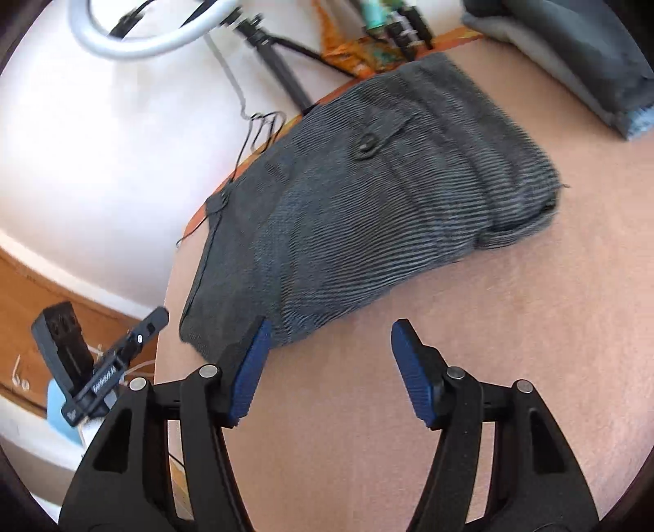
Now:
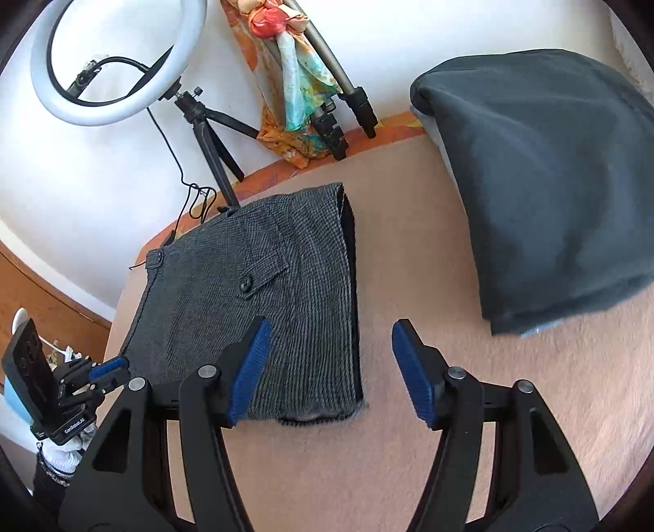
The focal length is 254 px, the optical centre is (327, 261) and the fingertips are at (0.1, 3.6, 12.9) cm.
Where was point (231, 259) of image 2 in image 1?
[335, 141]
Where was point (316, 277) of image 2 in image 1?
[456, 109]
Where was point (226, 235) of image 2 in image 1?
[323, 122]
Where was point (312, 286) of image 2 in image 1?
[456, 115]
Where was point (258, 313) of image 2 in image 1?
[389, 164]
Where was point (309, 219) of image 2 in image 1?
[425, 73]
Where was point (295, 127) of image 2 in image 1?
[377, 24]
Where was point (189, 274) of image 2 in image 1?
[275, 181]
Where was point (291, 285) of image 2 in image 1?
[428, 125]
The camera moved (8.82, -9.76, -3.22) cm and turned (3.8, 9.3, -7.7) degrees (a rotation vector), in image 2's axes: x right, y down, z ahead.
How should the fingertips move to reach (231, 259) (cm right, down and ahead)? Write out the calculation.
Match in image 1: (335, 141)
Lens distortion: too large to triangulate
Depth by eye ~ 26.4 cm
Right of the camera ~ -10.5 cm
Down from the camera ~ -0.2 cm
From the fingertips = (right, down, depth) - fingertips = (-10.5, -0.2, 26.4) - (0.1, 3.6, 12.9) = (-10.6, -3.8, 13.5) cm
Is that point where the fingertips would close? no
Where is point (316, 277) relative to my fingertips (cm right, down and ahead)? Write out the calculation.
Match in image 1: (456, 109)
Lens distortion: too large to triangulate
Depth by eye ~ 18.7 cm
Right of the camera = (x - centre x) * depth / focal length = (316 - 327) * 18.7 / 254 = -0.8 cm
Down from the camera = (y - centre y) * depth / focal length = (277 - 261) * 18.7 / 254 = 1.2 cm
From the fingertips = (right, down, depth) - fingertips = (-0.8, 1.2, 18.7) - (0.1, 3.6, 12.9) = (-0.9, -2.4, 5.8) cm
Is that point where the fingertips would close? no
